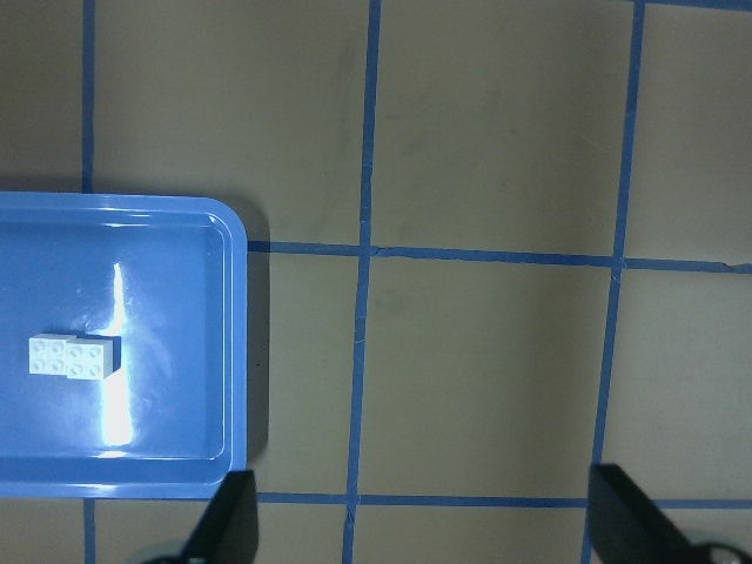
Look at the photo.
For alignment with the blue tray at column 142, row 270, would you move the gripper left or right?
left
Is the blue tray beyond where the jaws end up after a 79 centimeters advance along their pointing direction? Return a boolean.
false
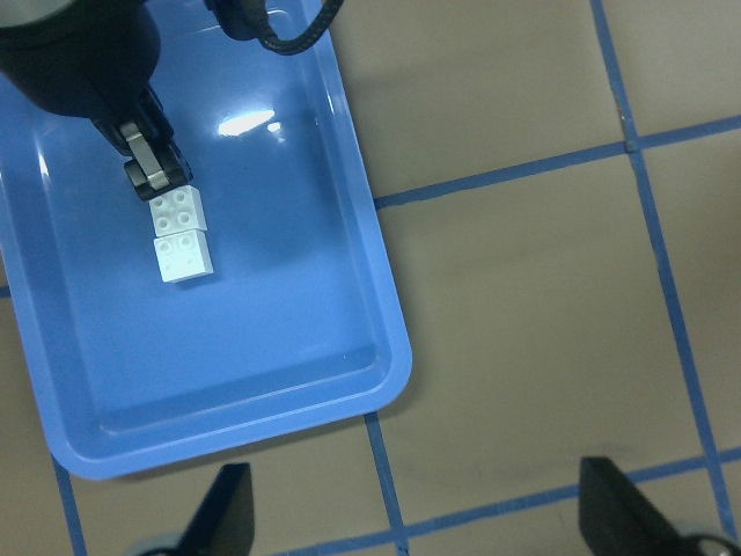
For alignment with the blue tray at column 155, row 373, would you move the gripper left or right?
left
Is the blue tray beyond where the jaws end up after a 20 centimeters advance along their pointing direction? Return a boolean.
true
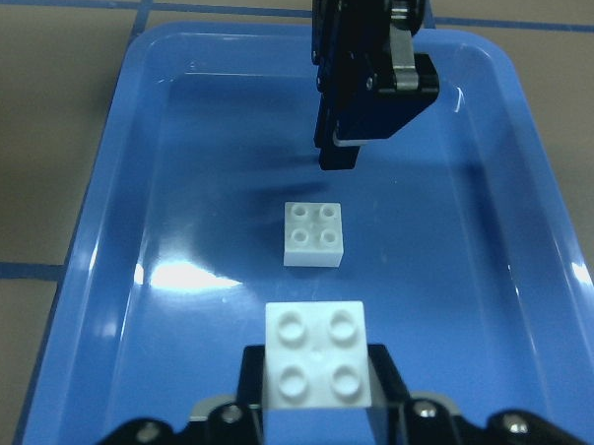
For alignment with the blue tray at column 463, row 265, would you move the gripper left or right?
right
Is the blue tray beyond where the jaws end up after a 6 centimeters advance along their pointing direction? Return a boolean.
true
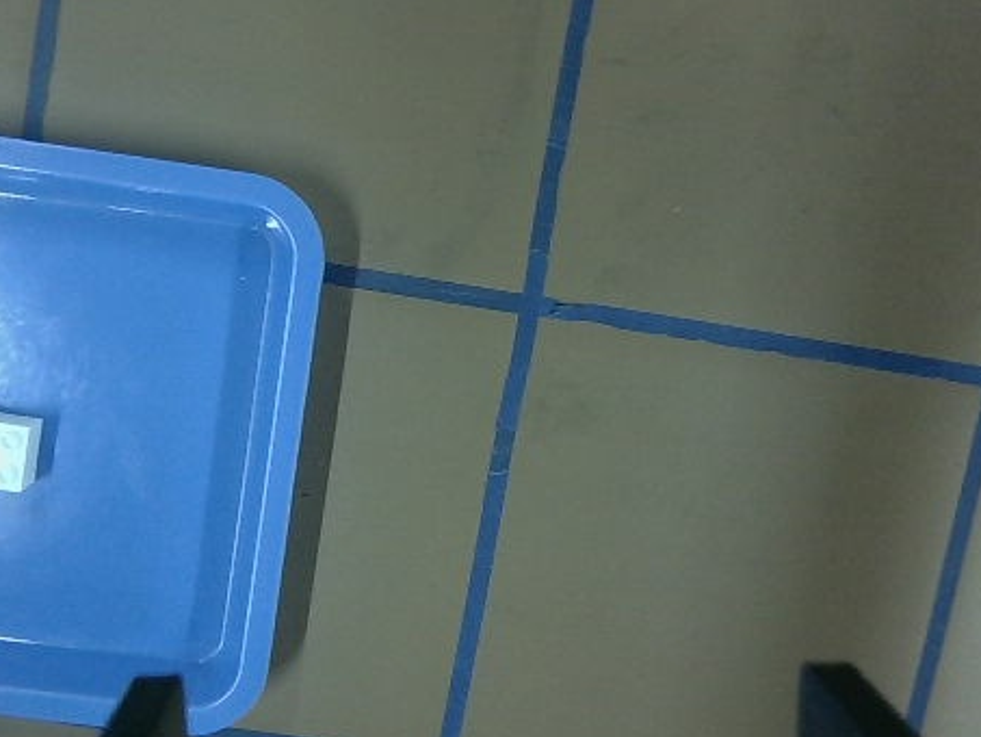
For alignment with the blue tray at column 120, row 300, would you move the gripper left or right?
left
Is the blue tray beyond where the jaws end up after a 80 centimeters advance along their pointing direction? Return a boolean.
false
